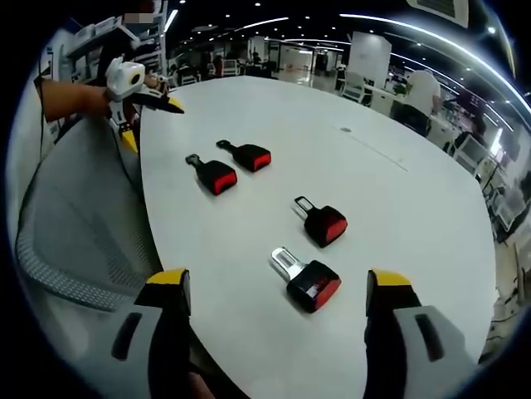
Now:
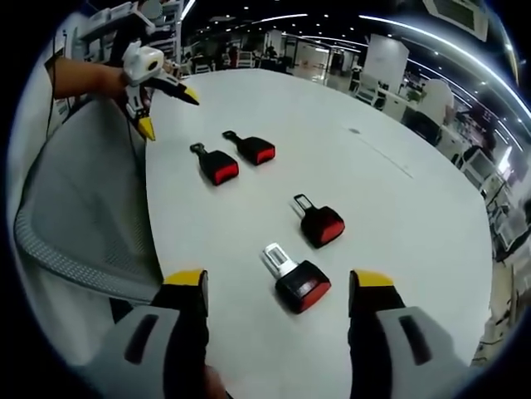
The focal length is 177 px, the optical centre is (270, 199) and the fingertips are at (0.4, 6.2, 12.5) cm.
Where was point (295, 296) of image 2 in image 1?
[308, 296]
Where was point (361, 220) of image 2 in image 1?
[361, 217]
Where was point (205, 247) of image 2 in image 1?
[211, 256]
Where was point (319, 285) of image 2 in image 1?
[330, 283]
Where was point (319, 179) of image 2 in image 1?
[316, 180]
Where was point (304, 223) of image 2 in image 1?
[307, 224]
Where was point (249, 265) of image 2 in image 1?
[256, 270]
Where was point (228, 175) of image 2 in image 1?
[227, 184]
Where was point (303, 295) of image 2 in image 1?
[315, 294]
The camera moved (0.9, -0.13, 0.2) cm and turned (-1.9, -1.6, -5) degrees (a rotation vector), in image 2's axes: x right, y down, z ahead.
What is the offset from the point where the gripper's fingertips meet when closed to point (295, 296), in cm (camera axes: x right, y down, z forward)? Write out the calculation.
Match in image 1: (308, 296)
Lens distortion: too large to triangulate
Estimated depth ~ 16.2 cm
Right of the camera ~ 2.6 cm
Down from the camera ~ 10.1 cm
Offset = (right, down, depth) - fingertips = (2.6, 10.1, 16.2) - (0.4, 6.2, 12.5) = (2.2, 3.9, 3.7) cm
Between the fingers? no
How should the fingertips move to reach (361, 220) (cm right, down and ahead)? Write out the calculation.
Match in image 1: (361, 217)
Lens distortion: small
Without the rotation = (361, 217) rotated by (1.9, 1.6, 5) degrees = (365, 219)
Shift in x = 365 - 361 = 4 px, too small to triangulate
Estimated depth ~ 27.6 cm
Right of the camera ~ 15.8 cm
Down from the camera ~ 3.7 cm
Offset = (right, down, depth) - fingertips = (15.8, 3.7, 27.6) - (0.4, 6.2, 12.5) = (15.4, -2.5, 15.1) cm
Between the fingers? no
